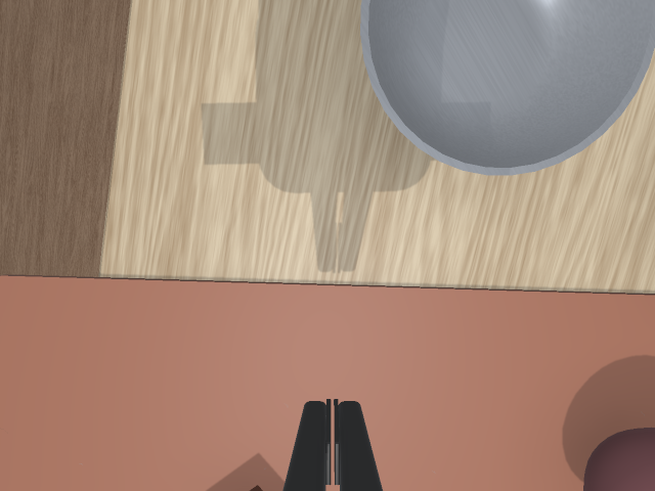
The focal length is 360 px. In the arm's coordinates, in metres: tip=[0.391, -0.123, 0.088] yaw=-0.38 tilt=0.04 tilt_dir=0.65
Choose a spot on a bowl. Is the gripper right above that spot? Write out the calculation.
Bowl: pixel (506, 75)
Going straight down, the gripper lands at: (329, 337)
Gap right in the image ~ 0.079 m
Gap up in the image ~ 0.121 m
Image right, in the arm's axes = (cos(yaw), sin(yaw)) = (cos(-0.38), sin(-0.38)) = (0.929, -0.371)
Image up, in the arm's axes = (-sin(yaw), cos(yaw)) = (0.371, 0.929)
Move = gap right * image right + gap up * image up = 0.079 * (0.929, -0.371) + 0.121 * (0.371, 0.929) = (0.118, 0.083) m
New position = tip + move = (0.391, -0.123) + (0.118, 0.083) = (0.509, -0.040) m
Distance to move = sqrt(0.118**2 + 0.083**2) = 0.144 m
Lined up (within 0.02 m)? 0.144 >= 0.02, so no
